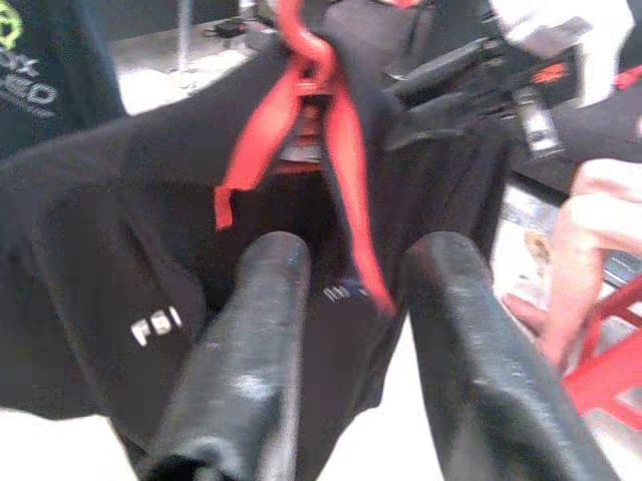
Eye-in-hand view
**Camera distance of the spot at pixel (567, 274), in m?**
0.946 m.

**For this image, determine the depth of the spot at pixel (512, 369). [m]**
0.061 m.

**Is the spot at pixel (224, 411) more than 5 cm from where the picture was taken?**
Yes.

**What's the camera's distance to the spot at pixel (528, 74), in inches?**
9.7 in.

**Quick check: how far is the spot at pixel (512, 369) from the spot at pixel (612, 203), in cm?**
102.6 cm.

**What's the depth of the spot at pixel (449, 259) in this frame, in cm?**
8.6 cm.

